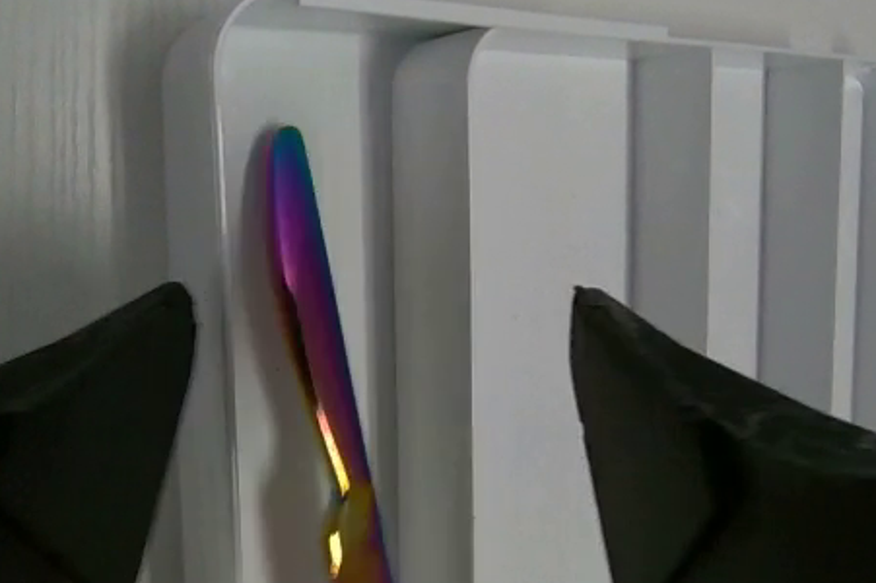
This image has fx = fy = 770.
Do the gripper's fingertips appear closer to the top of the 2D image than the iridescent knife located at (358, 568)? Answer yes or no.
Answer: Yes.
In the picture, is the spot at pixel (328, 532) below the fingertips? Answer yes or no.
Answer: Yes.
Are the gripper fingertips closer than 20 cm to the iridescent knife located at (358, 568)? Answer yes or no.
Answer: Yes.
